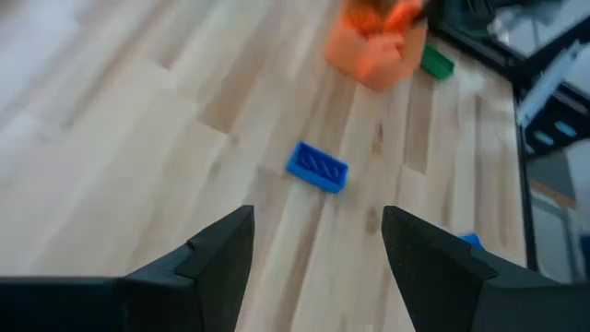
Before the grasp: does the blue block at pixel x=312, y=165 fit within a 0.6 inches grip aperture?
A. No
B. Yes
A

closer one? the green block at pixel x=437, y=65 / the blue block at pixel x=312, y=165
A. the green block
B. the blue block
B

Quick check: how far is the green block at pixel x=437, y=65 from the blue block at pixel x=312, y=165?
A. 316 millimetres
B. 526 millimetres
A

